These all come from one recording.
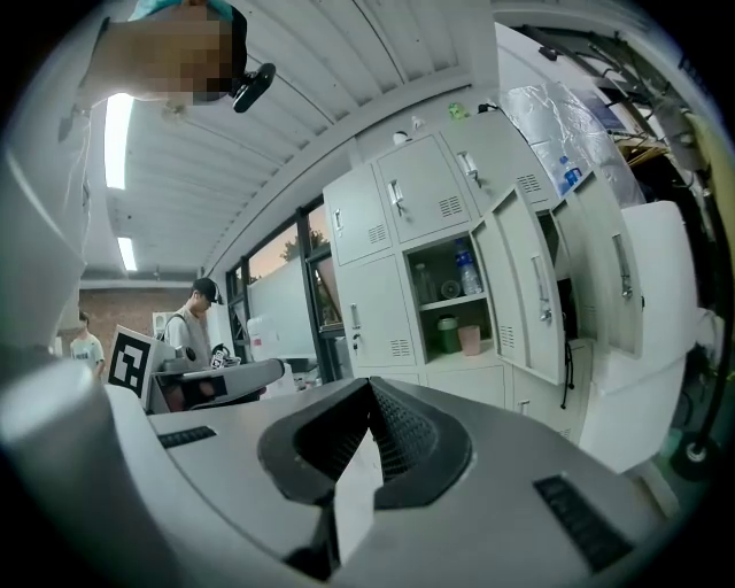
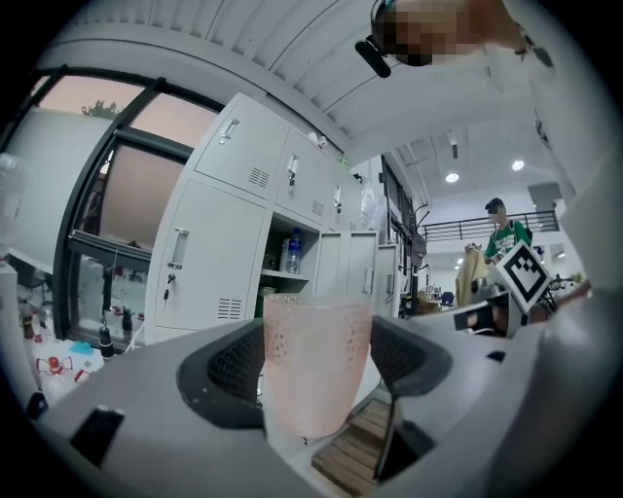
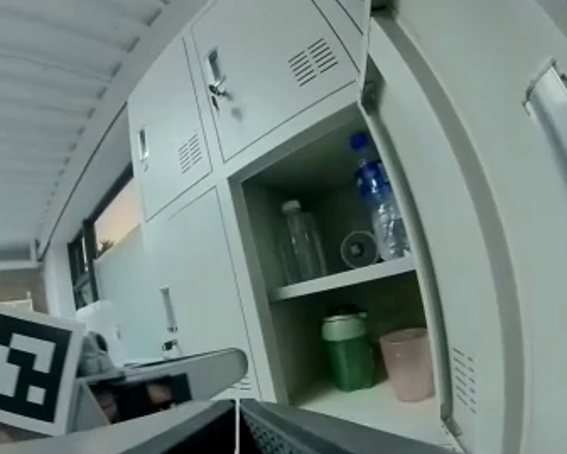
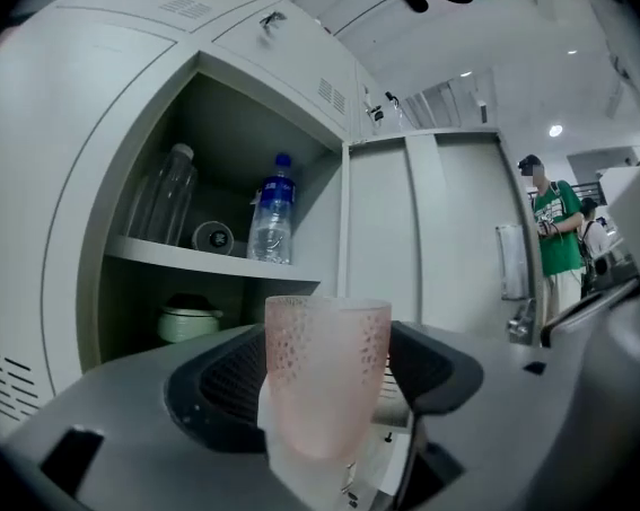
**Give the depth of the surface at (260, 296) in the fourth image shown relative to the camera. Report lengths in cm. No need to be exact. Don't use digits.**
forty-one centimetres

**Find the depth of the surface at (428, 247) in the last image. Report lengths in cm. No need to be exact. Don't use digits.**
eighteen centimetres

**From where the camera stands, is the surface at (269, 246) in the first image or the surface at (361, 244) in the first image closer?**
the surface at (361, 244) in the first image

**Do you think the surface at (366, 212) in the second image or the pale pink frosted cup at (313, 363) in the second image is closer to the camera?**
the pale pink frosted cup at (313, 363) in the second image

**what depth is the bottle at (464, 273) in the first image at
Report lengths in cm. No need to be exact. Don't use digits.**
sixty-three centimetres

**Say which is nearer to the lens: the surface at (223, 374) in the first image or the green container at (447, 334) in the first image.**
the surface at (223, 374) in the first image

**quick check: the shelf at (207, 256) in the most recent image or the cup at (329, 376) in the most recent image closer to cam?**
the cup

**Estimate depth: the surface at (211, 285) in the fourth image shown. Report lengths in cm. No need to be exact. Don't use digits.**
forty-two centimetres

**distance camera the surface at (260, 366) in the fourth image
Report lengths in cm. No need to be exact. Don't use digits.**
eight centimetres

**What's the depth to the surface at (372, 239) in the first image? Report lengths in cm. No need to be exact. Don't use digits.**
sixty-eight centimetres

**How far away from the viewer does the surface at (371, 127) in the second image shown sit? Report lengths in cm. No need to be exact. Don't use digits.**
one hundred forty-one centimetres

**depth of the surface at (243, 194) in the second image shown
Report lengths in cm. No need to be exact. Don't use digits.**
forty-four centimetres

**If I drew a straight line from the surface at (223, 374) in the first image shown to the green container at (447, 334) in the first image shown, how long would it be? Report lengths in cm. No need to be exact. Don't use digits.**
sixty-eight centimetres

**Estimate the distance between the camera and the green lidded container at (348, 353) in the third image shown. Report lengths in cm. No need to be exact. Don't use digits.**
forty-one centimetres

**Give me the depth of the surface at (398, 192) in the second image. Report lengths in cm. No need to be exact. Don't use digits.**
four hundred sixty-nine centimetres

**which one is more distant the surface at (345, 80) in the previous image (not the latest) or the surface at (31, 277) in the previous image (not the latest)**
the surface at (31, 277) in the previous image (not the latest)

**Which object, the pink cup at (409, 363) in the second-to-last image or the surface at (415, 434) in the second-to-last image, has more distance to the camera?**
the pink cup at (409, 363) in the second-to-last image

